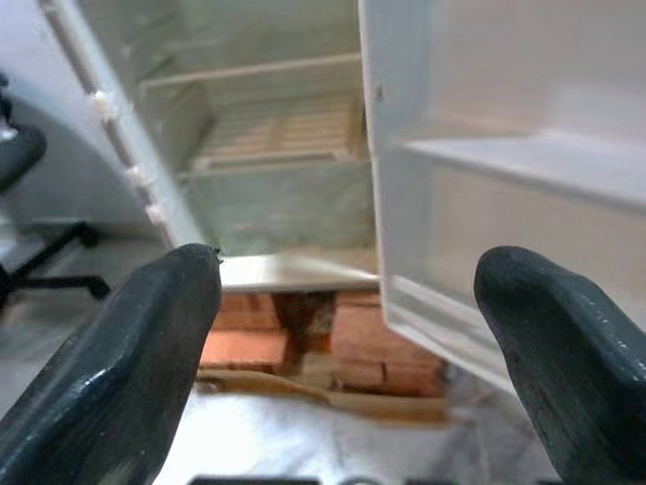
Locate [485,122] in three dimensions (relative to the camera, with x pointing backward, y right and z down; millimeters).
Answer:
(-422, 161, -123)

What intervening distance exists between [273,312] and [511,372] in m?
0.873

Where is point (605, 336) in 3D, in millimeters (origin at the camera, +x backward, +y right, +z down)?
(-63, 42, 14)

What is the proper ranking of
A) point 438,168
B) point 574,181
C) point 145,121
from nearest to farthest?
point 574,181 → point 438,168 → point 145,121

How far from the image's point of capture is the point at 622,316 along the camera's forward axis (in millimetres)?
65

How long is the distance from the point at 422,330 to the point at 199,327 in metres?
0.586

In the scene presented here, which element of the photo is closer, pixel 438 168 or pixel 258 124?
pixel 438 168

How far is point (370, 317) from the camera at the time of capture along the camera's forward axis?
817 mm

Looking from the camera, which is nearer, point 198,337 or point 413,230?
point 198,337

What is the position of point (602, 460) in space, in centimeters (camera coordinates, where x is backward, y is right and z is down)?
(-6.3, 4.2, 3.3)

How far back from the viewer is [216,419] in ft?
2.928

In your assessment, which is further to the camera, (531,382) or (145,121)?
(145,121)

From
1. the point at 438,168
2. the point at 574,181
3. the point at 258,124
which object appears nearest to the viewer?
the point at 574,181

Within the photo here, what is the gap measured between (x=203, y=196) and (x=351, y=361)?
0.436m

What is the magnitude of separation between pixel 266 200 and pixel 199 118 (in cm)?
23.5

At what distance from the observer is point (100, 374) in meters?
0.057

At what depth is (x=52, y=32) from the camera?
0.541 m

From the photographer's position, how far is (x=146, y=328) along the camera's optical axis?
0.209 feet

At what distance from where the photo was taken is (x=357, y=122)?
0.799m

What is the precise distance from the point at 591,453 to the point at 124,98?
0.713 meters

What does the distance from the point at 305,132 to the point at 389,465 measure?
65.5 cm

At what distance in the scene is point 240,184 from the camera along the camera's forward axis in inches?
31.22

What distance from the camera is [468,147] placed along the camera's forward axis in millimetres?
434
